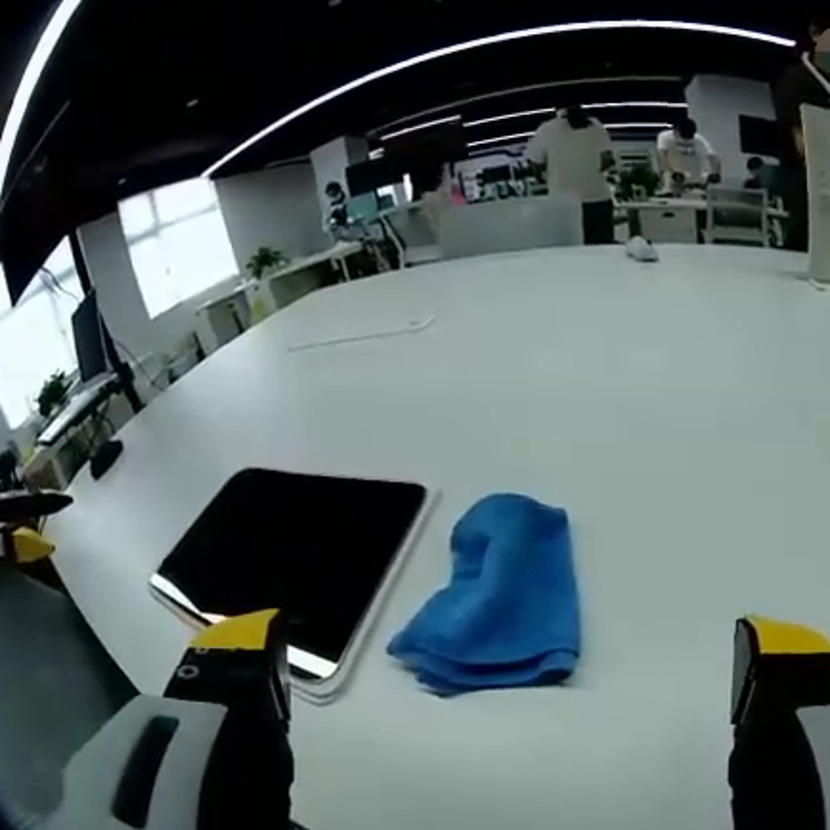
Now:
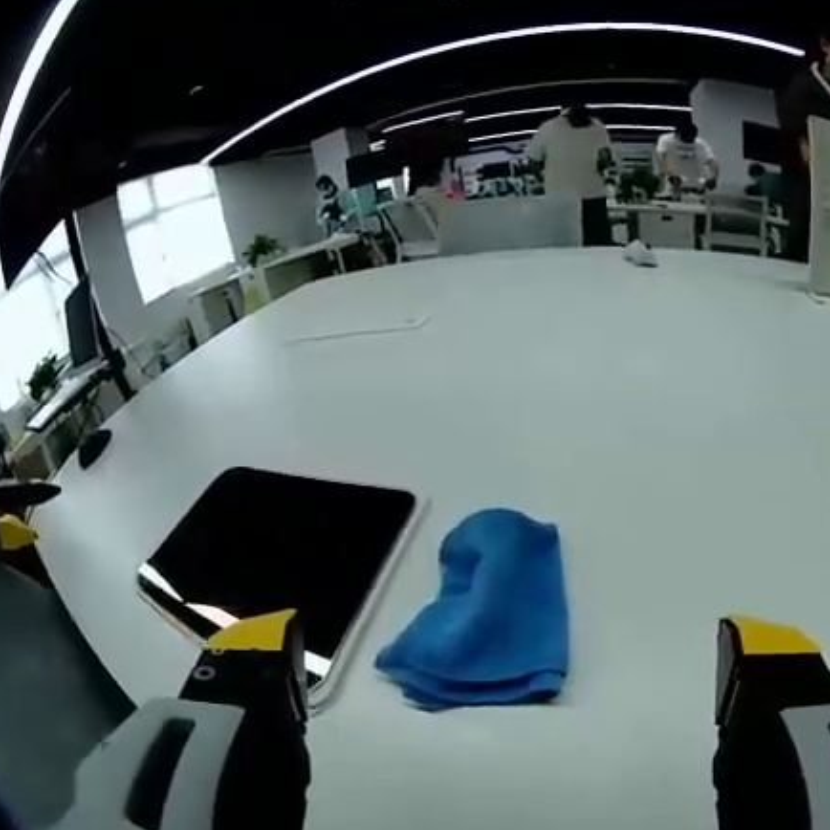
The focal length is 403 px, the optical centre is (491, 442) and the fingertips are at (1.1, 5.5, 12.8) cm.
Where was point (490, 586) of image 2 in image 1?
[500, 568]
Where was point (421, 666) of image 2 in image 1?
[434, 650]
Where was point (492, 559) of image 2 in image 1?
[501, 542]
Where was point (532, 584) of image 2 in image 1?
[541, 565]
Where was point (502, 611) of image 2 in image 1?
[511, 592]
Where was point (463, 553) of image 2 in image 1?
[473, 539]
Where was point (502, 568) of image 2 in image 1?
[511, 550]
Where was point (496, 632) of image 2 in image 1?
[506, 614]
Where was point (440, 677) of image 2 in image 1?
[453, 660]
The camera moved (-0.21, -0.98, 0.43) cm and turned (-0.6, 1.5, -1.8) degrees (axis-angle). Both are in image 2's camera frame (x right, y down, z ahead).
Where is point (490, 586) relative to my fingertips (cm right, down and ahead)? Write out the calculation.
Same point in image 1: (500, 568)
Lens distortion: too large to triangulate
Depth by eye ~ 18.7 cm
Right of the camera ~ -0.1 cm
Down from the camera ~ 7.0 cm
Offset = (right, down, depth) - fingertips = (-0.1, 7.0, 18.7) - (1.1, 5.5, 12.8) = (-1.2, 1.5, 5.9) cm
Between the fingers? no
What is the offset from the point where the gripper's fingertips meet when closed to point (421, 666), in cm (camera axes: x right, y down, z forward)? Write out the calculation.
Same point in image 1: (434, 650)
Lens distortion: too large to triangulate
Depth by eye ~ 16.2 cm
Right of the camera ~ -3.2 cm
Down from the camera ~ 10.3 cm
Offset = (right, down, depth) - fingertips = (-3.2, 10.3, 16.2) - (1.1, 5.5, 12.8) = (-4.3, 4.8, 3.4) cm
Between the fingers? no
